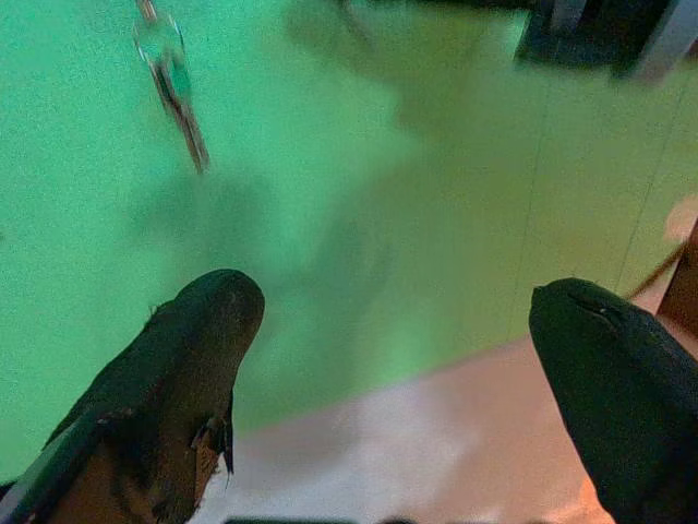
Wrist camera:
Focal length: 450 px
What's farther from the viewpoint: the spot at (129, 120) or the spot at (196, 238)? -> the spot at (196, 238)
Camera-to-spot at (149, 382) range? -> 61 millimetres
Range to the spot at (292, 162)? -> 248 millimetres
